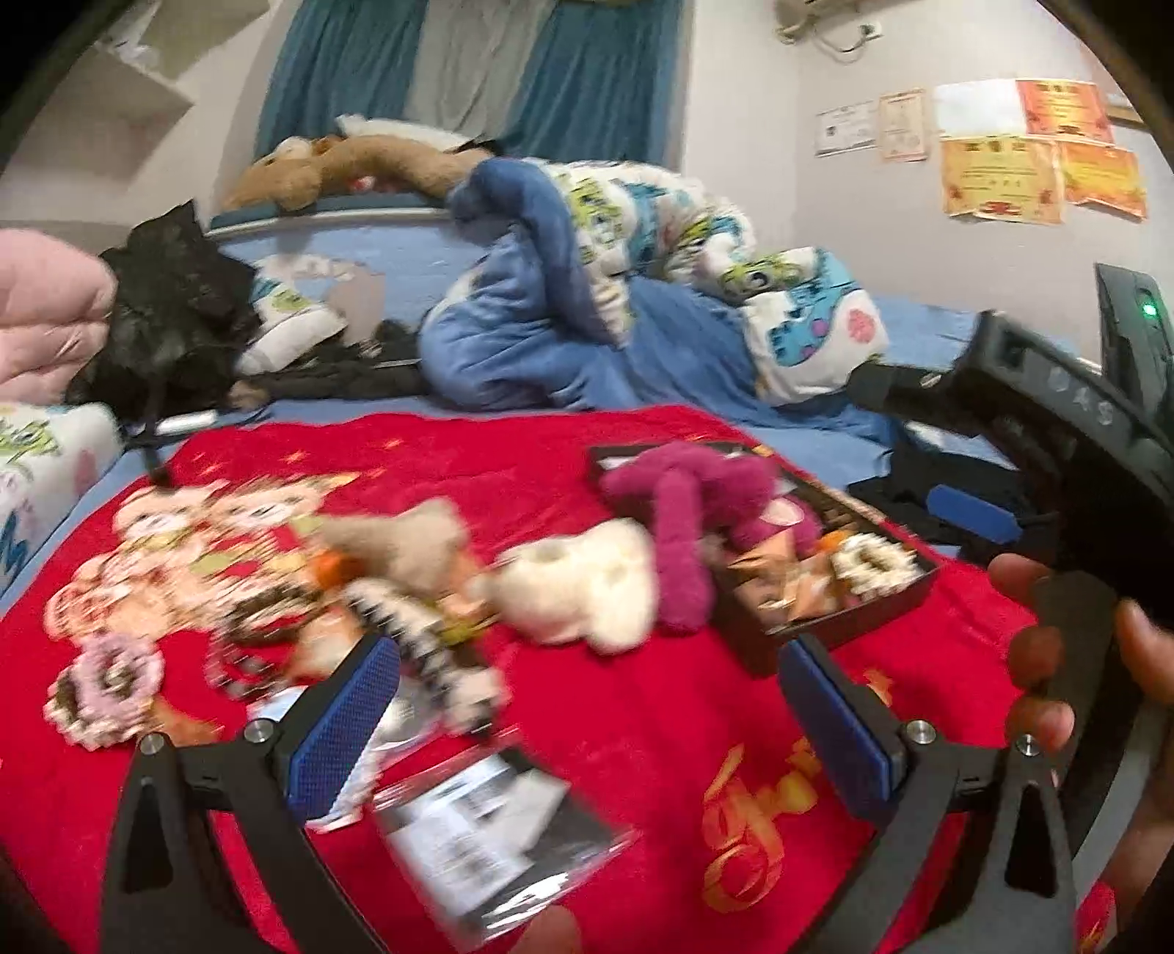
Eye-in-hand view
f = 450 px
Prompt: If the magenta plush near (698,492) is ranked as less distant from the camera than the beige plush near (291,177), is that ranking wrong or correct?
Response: Correct.

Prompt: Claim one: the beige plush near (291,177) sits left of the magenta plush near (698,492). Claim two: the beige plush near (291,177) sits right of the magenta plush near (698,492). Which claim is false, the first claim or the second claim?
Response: The second claim.

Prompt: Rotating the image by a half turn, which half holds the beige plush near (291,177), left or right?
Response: Right.

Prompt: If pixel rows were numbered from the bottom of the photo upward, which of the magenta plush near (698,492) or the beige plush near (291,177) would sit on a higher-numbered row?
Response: The beige plush.

